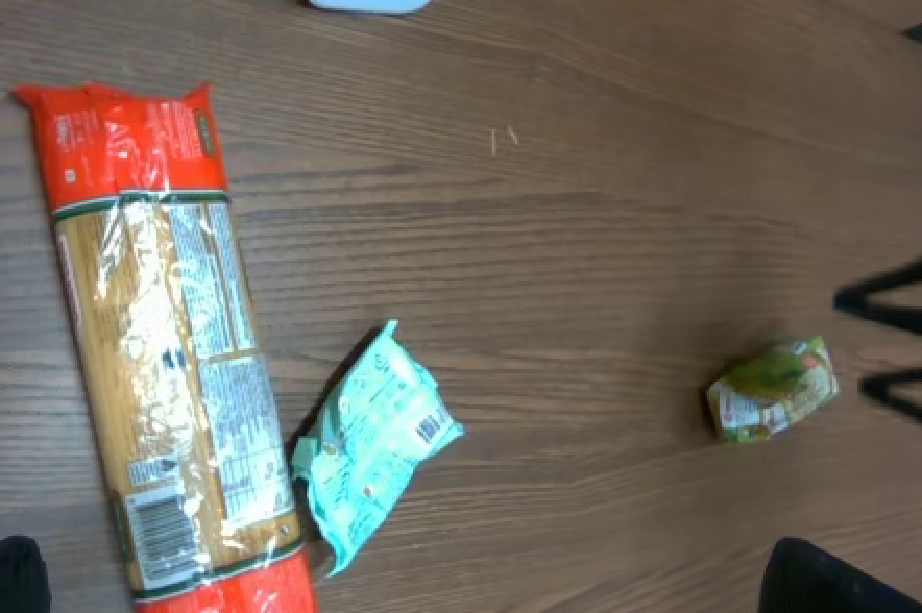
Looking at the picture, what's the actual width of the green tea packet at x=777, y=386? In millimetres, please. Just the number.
59
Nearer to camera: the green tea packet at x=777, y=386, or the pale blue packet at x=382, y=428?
pale blue packet
